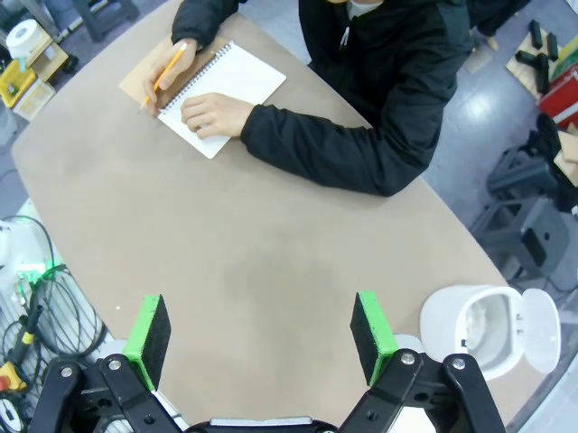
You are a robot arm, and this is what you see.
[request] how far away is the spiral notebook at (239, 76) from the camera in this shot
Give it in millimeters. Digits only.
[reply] 571
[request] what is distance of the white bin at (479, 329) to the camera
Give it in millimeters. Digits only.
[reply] 471
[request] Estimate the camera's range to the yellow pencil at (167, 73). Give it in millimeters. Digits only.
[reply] 507
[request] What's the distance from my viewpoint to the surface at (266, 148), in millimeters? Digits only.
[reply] 504
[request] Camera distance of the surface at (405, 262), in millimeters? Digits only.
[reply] 526
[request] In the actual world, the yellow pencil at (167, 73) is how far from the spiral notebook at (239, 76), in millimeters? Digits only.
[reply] 137
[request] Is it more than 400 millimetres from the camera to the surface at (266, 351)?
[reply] Yes.
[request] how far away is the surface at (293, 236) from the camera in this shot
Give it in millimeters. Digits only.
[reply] 532
